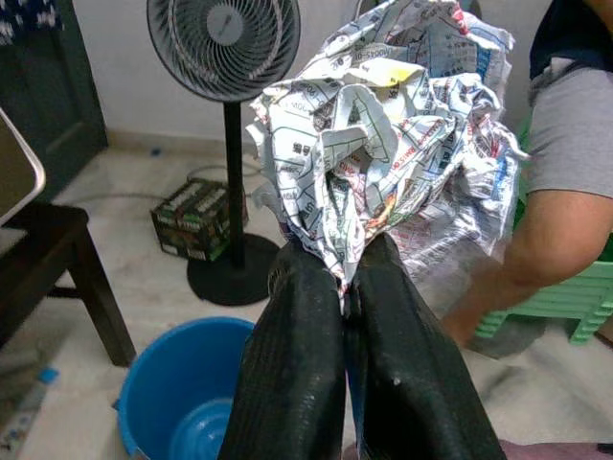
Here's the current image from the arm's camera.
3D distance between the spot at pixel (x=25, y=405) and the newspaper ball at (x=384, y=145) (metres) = 1.018
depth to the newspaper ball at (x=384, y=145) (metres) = 0.094
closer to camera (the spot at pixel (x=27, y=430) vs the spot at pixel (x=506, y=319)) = spot at pixel (x=27, y=430)
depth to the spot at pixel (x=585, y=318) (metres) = 0.981
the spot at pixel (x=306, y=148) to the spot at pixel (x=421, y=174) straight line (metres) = 0.031
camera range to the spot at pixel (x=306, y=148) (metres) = 0.088
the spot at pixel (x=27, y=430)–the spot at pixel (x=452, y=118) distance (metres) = 1.005
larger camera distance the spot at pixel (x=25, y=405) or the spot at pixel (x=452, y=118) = spot at pixel (x=25, y=405)
